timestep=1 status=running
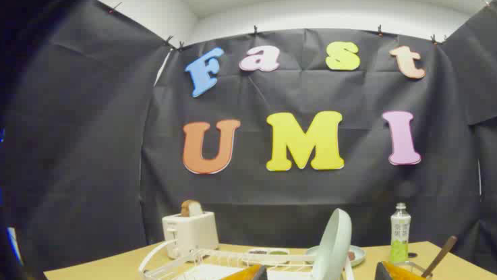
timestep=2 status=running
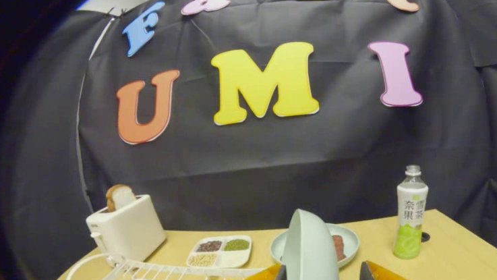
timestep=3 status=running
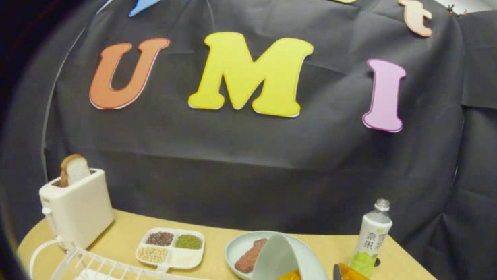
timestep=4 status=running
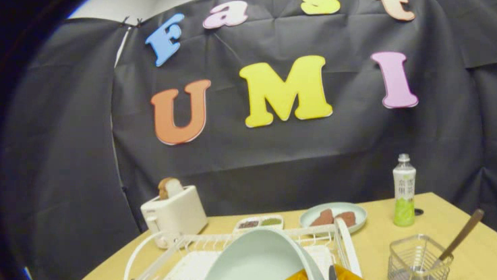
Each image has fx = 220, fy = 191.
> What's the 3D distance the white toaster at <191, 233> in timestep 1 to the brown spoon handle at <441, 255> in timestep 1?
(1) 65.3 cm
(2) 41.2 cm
1
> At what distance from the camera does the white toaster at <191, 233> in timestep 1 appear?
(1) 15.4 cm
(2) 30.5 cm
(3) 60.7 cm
3
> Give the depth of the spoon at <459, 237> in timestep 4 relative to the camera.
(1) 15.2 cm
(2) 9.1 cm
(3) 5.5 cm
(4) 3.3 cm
1
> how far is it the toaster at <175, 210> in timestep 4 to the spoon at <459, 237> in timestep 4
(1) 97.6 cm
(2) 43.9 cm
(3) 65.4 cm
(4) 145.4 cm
3
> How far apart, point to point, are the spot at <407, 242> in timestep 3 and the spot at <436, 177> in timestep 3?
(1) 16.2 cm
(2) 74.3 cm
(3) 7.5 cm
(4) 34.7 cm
4
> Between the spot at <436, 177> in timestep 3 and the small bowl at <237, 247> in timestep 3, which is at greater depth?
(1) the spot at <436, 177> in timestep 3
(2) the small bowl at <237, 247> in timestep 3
1
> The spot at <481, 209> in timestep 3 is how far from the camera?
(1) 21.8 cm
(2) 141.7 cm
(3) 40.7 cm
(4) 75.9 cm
3
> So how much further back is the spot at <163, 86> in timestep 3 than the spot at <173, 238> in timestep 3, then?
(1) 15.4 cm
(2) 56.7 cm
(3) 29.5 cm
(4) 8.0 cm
1
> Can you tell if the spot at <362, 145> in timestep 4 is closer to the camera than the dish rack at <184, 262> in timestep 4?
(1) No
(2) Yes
1
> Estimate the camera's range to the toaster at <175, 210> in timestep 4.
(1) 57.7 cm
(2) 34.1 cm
1
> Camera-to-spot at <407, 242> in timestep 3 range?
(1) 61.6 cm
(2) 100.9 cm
1
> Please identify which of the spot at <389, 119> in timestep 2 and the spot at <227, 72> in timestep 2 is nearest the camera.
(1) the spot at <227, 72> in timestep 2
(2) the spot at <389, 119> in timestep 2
2
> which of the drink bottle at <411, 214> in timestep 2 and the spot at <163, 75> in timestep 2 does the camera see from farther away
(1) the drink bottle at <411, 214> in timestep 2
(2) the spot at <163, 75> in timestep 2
2
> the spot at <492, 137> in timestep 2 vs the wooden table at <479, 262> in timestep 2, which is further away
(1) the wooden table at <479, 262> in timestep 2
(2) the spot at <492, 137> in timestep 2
2
